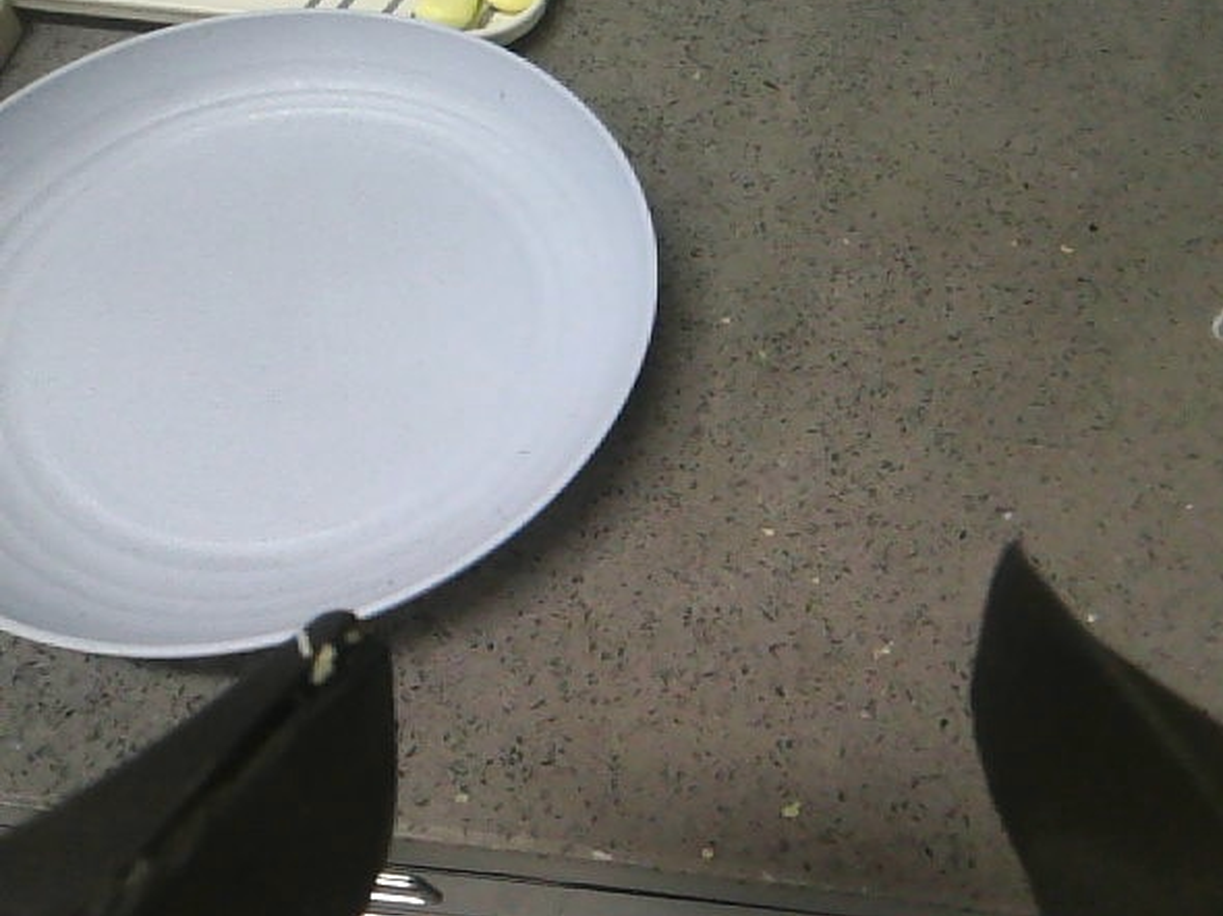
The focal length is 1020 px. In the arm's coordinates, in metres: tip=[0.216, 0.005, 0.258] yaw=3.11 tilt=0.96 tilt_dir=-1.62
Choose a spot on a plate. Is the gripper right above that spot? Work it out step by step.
Plate: pixel (328, 255)
Going straight down, the gripper lands at: (670, 897)
Error right in the picture ≈ -0.108 m
Error up in the picture ≈ 0.190 m
Picture right, in the arm's axes = (cos(yaw), sin(yaw)) = (cos(3.11), sin(3.11)) = (-1.000, 0.032)
Picture up, in the arm's axes = (-sin(yaw), cos(yaw)) = (-0.032, -1.000)
Move = error right × picture right + error up × picture up = -0.108 × (-1.000, 0.032) + 0.190 × (-0.032, -1.000) = (0.102, -0.193) m
Target = tip + move = (0.216, 0.005) + (0.102, -0.193) = (0.318, -0.188) m
Distance to move = √(0.102² + (-0.193)²) = 0.218 m
Lined up (within 0.02 m)? 0.218 ≥ 0.02, so no
